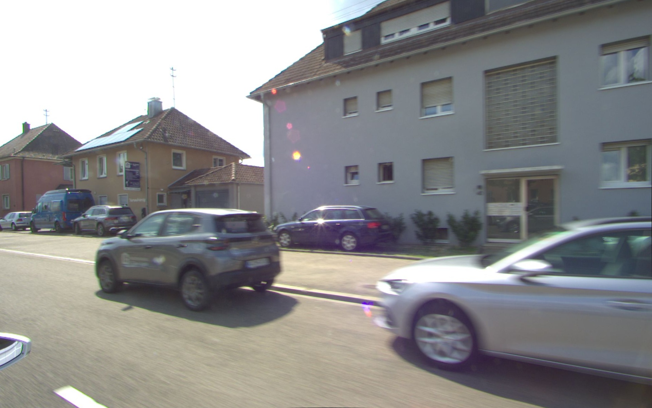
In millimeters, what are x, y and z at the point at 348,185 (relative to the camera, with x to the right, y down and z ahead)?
(940, -1000, 14048)

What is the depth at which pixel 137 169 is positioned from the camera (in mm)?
21899

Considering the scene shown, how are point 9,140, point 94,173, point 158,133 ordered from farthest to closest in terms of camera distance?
point 9,140
point 94,173
point 158,133

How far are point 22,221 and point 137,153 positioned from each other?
472 inches

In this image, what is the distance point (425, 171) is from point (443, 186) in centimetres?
85

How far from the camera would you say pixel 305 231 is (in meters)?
11.7

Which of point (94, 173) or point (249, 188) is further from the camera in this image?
point (94, 173)

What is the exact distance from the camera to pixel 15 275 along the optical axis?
807 cm

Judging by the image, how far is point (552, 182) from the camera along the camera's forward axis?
10.6 meters

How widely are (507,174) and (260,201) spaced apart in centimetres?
1407

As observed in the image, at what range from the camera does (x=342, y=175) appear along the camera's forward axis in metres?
14.2

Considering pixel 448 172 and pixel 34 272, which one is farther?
pixel 448 172

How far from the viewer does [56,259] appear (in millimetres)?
10828

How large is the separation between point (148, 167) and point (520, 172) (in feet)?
69.2

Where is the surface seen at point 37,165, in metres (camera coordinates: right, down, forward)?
(-29.51, -4.42, 34.03)

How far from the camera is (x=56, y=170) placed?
117ft

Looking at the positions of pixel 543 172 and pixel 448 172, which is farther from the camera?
pixel 448 172

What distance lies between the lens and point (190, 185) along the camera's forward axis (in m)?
20.9

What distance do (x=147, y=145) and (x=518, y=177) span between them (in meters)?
21.2

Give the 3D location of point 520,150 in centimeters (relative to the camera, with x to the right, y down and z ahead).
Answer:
(626, -187, 1076)

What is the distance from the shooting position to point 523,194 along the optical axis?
11.1 meters

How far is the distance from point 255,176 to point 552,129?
1563 centimetres

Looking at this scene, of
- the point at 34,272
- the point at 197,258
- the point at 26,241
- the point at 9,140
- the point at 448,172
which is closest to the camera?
the point at 197,258
